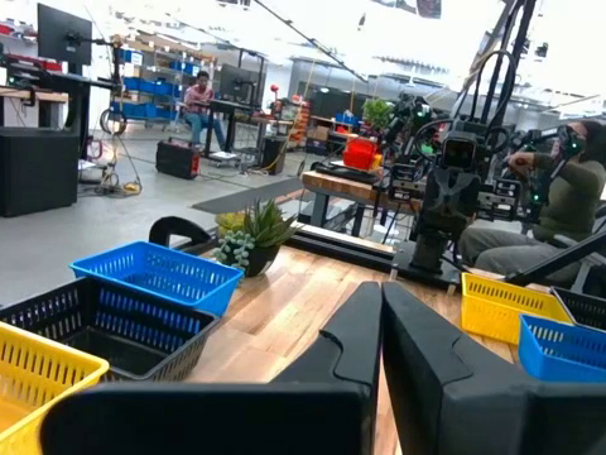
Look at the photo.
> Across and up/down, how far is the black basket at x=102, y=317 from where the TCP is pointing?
27.3 centimetres to the left; 17.8 centimetres down
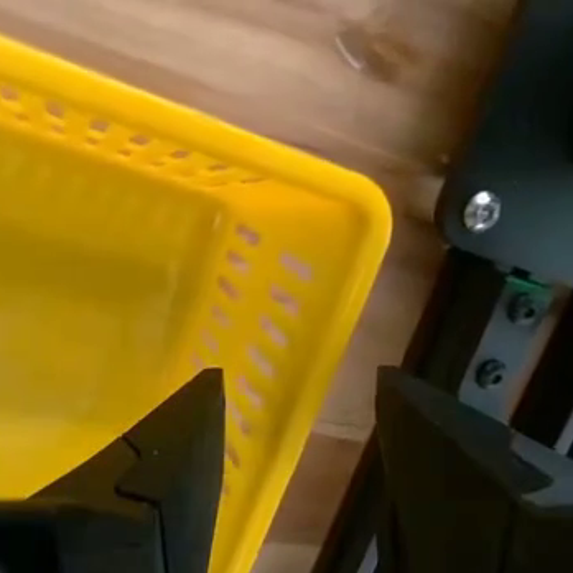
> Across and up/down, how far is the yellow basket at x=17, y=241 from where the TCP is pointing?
7.0 centimetres to the left; 2.3 centimetres up
